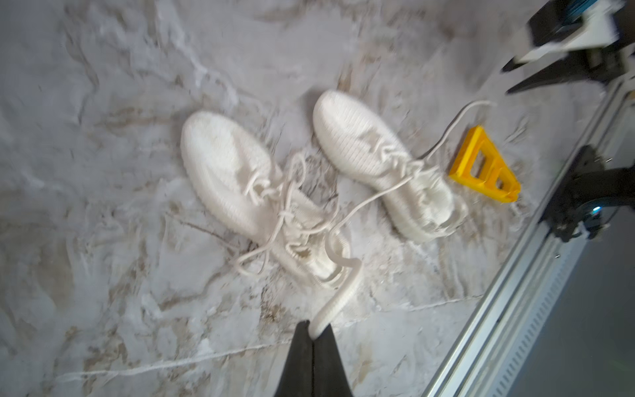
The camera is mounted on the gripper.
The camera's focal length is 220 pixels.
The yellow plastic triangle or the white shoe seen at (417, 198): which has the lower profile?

the yellow plastic triangle

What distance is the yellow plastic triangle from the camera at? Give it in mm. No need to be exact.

374 mm

